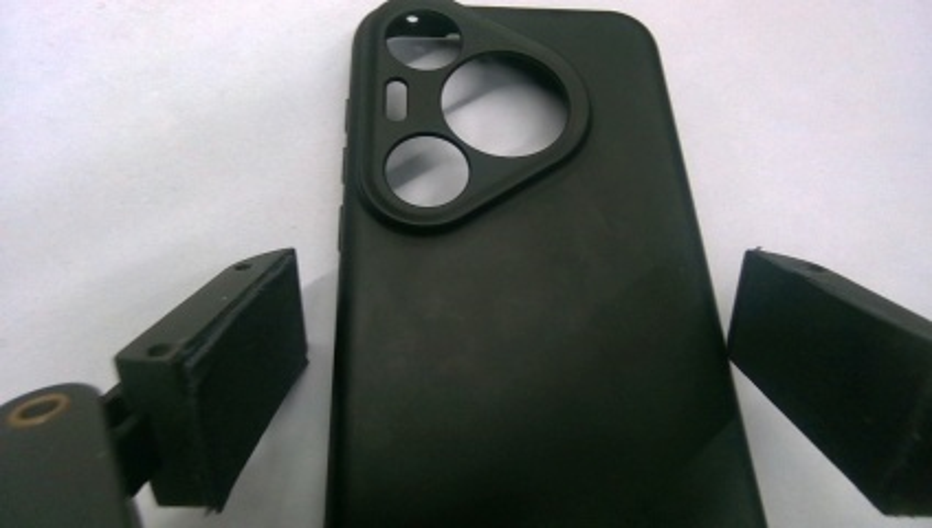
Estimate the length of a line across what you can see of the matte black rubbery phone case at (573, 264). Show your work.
Physical size ~ 7.7 cm
Opposite edges: (341, 264), (704, 264)
Size in the image = 704 - 341 = 363 px
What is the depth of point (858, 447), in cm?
6.5
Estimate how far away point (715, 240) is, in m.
0.11
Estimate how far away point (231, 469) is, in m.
0.07
